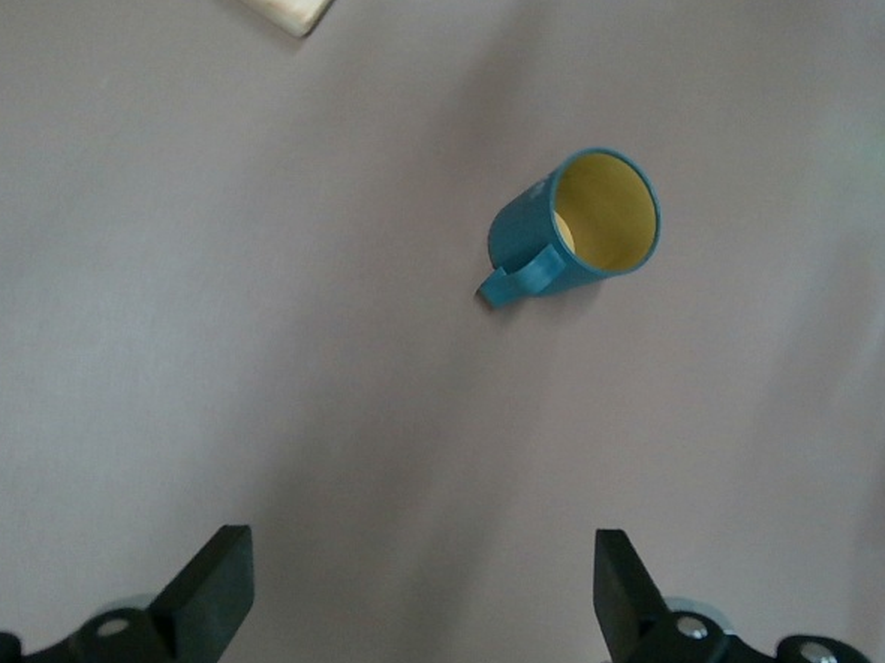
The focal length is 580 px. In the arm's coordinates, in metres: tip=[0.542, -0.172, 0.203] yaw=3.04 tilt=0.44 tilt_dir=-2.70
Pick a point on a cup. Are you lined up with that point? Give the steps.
Cup: at (584, 225)
Going straight down, the gripper lands at: (322, 467)
Offset right in the picture ~ 0.181 m
Offset up in the picture ~ 0.161 m
Picture right, in the arm's axes = (cos(yaw), sin(yaw)) = (cos(3.04), sin(3.04)) = (-0.995, 0.101)
Picture up, in the arm's axes = (-sin(yaw), cos(yaw)) = (-0.101, -0.995)
Move = offset right * picture right + offset up * picture up = 0.181 * (-0.995, 0.101) + 0.161 * (-0.101, -0.995) = (-0.196, -0.142) m
New position = tip + move = (0.542, -0.172) + (-0.196, -0.142) = (0.346, -0.314) m
Distance to move = sqrt((-0.196)**2 + (-0.142)**2) = 0.242 m
Lined up (within 0.02 m)? 0.242 >= 0.02, so no
